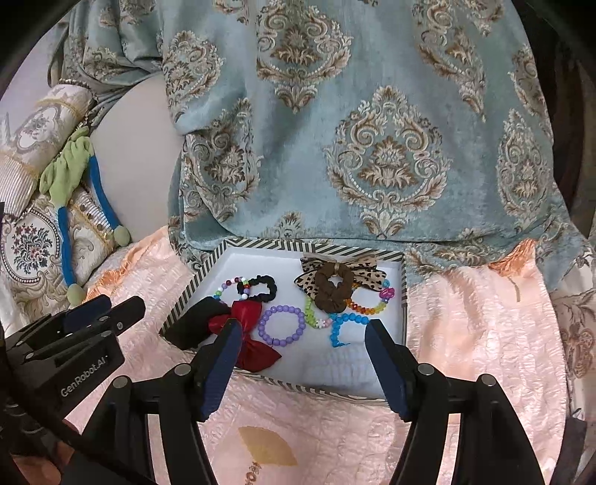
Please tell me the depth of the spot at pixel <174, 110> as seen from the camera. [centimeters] 34.2 centimeters
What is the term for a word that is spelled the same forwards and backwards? Such a word is called a palindrome.
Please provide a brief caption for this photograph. Colourful hair accessories in a tray
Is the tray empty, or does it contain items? It contains several items
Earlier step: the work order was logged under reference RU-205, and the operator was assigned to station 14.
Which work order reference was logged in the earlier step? The work order was logged under reference RU-205.
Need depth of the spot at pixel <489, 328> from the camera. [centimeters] 23.1 centimeters
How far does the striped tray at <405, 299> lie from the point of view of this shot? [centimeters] 27.7 centimeters
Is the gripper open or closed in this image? The gripper is open, with its two fingers spread apart.
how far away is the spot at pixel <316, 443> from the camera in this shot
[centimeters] 19.0 centimeters
